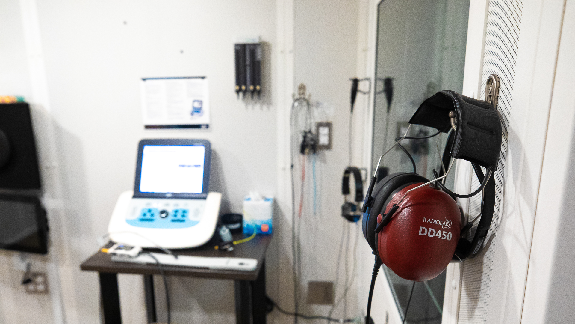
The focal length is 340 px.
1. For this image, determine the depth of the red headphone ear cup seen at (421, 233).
35.7 cm from the camera.
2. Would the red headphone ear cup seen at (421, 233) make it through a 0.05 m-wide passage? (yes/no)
No.
